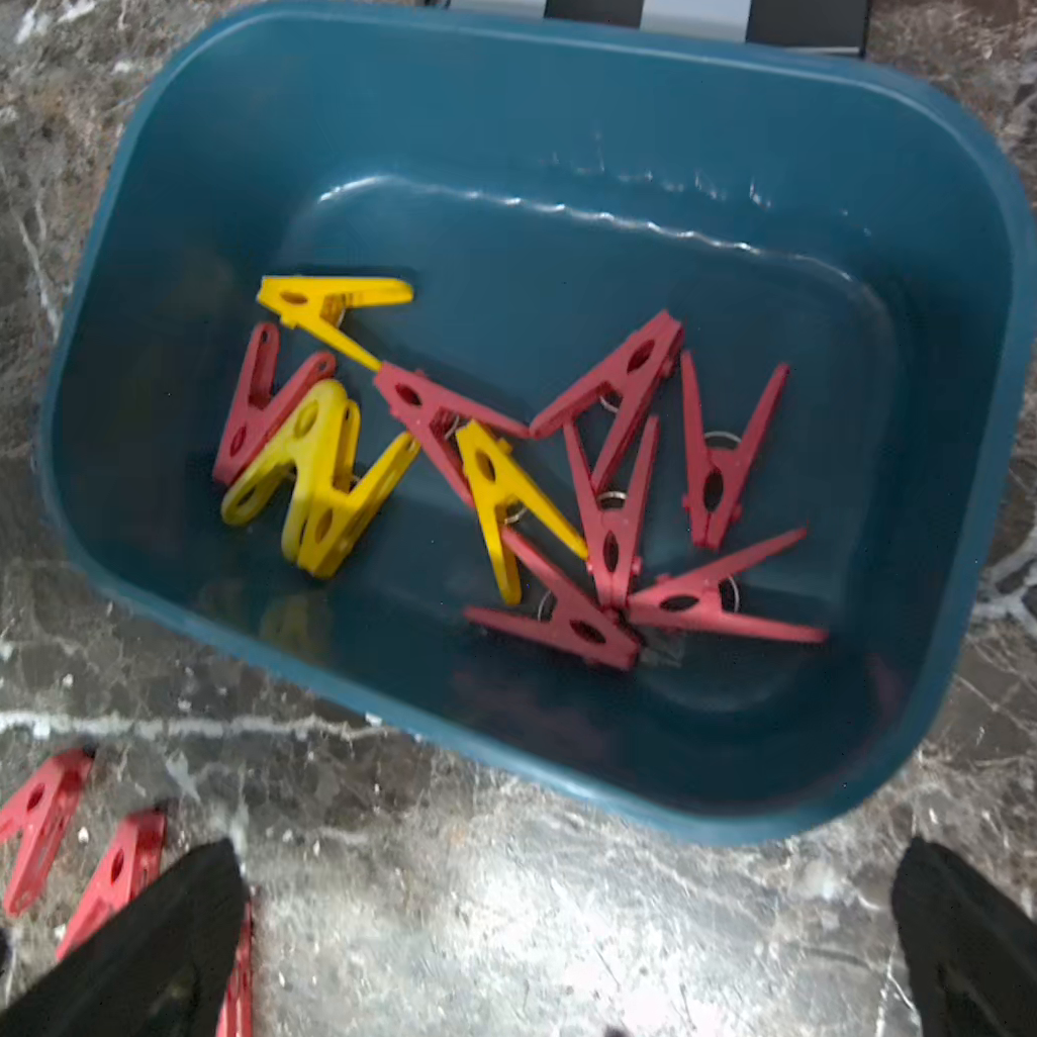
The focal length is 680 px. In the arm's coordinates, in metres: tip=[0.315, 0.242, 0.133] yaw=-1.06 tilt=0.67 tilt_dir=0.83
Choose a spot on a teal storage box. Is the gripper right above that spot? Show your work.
Teal storage box: pixel (548, 124)
Spot straight below the gripper: (628, 774)
Gap right in the picture ~ -0.024 m
Gap up in the picture ~ 0.165 m
Picture right, in the arm's axes = (cos(yaw), sin(yaw)) = (cos(-1.06), sin(-1.06)) = (0.489, -0.872)
Picture up, in the arm's axes = (-sin(yaw), cos(yaw)) = (0.872, 0.489)
Move = gap right * picture right + gap up * picture up = -0.024 * (0.489, -0.872) + 0.165 * (0.872, 0.489) = (0.132, 0.102) m
Target = tip + move = (0.315, 0.242) + (0.132, 0.102) = (0.447, 0.344) m
Distance to move = sqrt(0.132**2 + 0.102**2) = 0.167 m
Lined up (within 0.02 m)? 0.167 >= 0.02, so no
